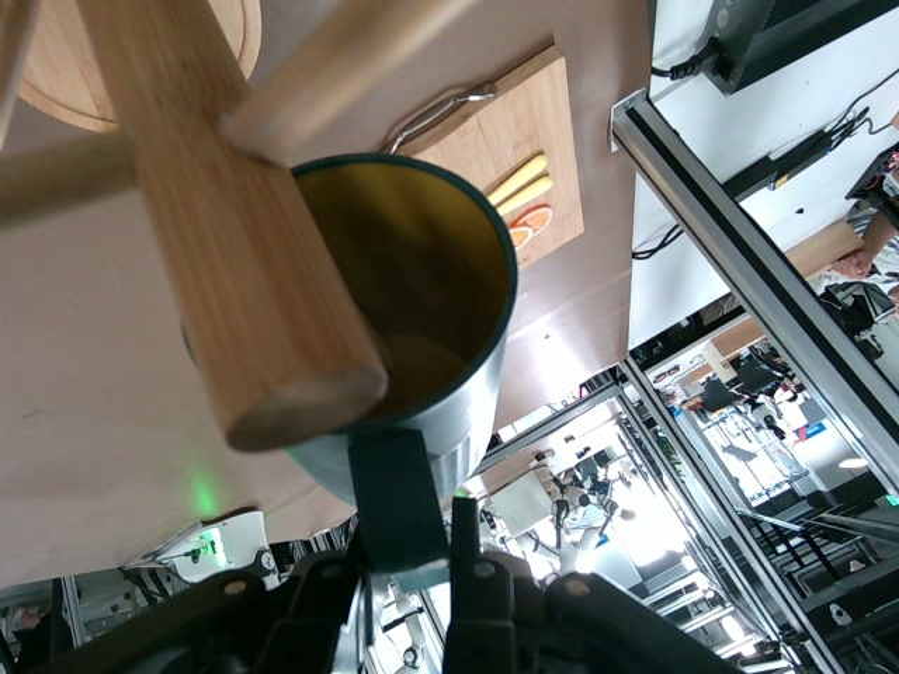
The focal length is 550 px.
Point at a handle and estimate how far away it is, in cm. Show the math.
Location: (398, 478)
Endpoints: (380, 431), (410, 569)
Size in the image = sqrt((410 - 380)**2 + (569 - 431)**2) = 141 px
True size ~ 3.2 cm
Depth = focal length * true size / size in the image = 550 * 3.2 / 141 = 12.5 cm
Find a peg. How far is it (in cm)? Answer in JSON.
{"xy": [337, 63], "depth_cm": 7.2}
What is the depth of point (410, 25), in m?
0.068
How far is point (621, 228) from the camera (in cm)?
83.7
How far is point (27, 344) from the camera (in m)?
0.454
